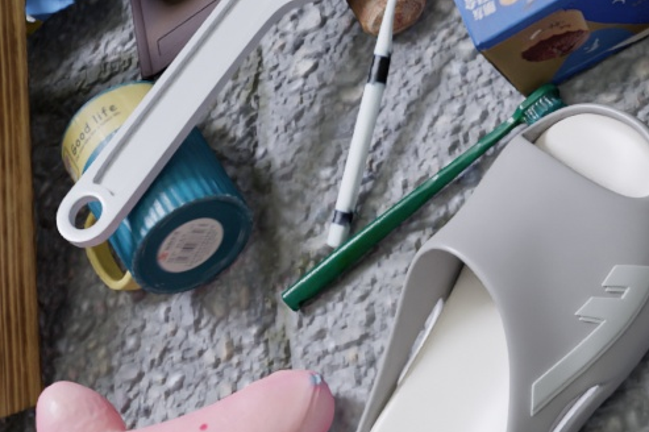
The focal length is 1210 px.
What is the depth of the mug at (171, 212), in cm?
73.3
